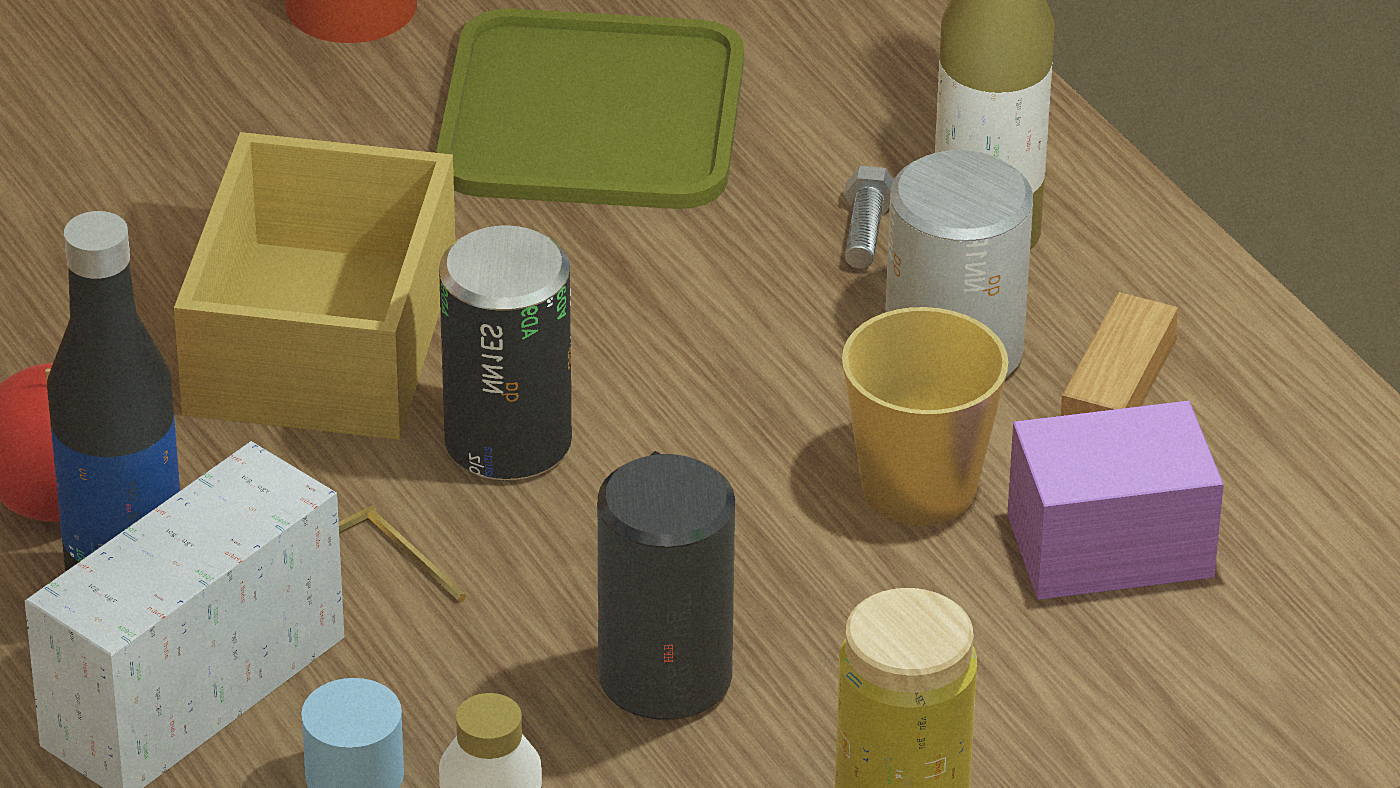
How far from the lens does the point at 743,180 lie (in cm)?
281.7

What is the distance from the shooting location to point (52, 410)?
246.4 cm

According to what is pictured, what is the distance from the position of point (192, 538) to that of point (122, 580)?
4.3 cm

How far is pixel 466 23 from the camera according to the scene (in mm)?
2908

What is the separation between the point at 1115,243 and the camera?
109.34 inches

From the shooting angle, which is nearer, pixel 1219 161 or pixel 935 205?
pixel 935 205

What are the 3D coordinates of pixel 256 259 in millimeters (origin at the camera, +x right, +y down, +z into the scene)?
(-240, -73, 2756)

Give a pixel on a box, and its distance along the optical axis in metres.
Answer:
[186, 619], 2.417 metres

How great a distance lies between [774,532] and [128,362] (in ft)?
1.18

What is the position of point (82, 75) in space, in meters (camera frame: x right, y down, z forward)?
(-0.350, -0.180, 2.885)

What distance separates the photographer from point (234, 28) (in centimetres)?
292.0

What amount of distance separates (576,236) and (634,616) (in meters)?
0.39

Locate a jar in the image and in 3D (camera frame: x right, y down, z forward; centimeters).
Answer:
(906,693), at (9.6, 13.9, 235.9)

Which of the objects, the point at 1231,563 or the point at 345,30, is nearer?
the point at 1231,563

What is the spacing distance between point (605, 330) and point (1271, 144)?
4.324ft

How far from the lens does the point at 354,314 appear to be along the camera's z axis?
8.927 feet

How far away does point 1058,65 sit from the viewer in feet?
13.14

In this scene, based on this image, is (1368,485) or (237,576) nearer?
(237,576)

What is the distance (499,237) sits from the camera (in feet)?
8.47
